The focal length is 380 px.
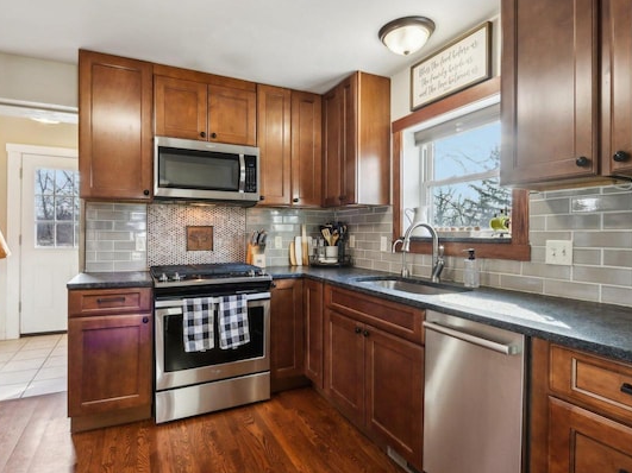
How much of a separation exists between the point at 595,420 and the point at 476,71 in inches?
68.6

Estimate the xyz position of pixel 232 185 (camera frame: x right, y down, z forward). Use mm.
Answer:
(-621, -376, 2789)

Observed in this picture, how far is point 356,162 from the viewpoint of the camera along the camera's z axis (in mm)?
2729

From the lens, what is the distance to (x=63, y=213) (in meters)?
4.23

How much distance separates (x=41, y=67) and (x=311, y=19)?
1907mm

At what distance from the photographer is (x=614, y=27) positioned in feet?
4.08

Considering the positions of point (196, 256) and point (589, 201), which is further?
point (196, 256)

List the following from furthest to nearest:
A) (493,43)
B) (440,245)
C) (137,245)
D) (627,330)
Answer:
(137,245) > (440,245) > (493,43) > (627,330)

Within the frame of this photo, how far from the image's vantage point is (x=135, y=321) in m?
2.31

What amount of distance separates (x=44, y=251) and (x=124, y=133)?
2.49 meters

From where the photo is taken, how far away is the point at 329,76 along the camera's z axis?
2834 mm

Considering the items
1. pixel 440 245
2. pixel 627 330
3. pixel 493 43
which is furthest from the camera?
pixel 440 245

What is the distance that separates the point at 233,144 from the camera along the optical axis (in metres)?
2.84

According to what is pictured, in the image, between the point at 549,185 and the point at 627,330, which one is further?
the point at 549,185

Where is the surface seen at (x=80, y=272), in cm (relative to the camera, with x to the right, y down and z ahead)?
(-167, 26, 265)

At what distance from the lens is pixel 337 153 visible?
9.74 ft

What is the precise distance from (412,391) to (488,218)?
1127 millimetres

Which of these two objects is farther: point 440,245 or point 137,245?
point 137,245

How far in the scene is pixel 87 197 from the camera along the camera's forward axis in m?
2.46

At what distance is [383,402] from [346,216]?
176 cm

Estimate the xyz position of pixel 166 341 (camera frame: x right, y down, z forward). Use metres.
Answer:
(-0.94, 0.66, 2.34)

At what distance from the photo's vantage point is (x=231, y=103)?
2.84 meters

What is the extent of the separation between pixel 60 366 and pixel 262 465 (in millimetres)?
2380
